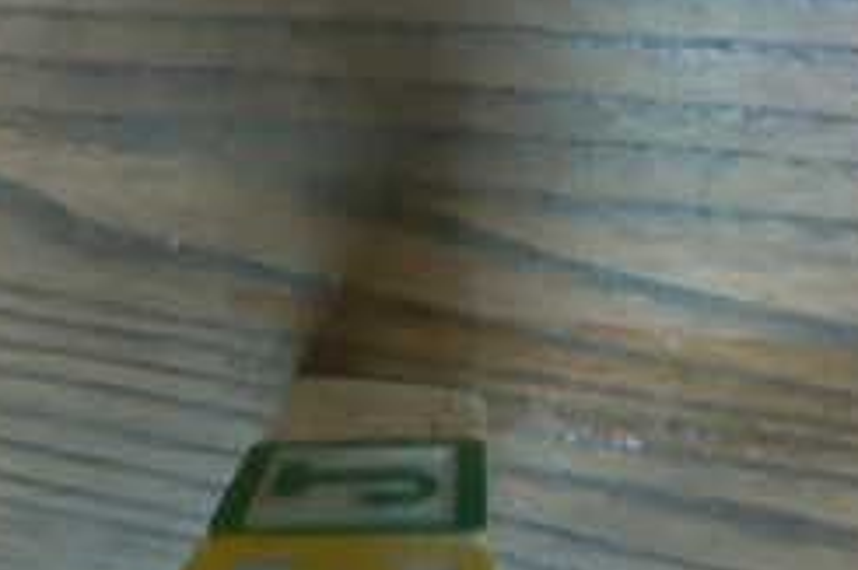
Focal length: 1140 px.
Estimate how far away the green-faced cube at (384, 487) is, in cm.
12.9
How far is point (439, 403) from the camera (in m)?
0.168
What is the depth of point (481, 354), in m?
0.170
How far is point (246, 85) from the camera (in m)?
0.159
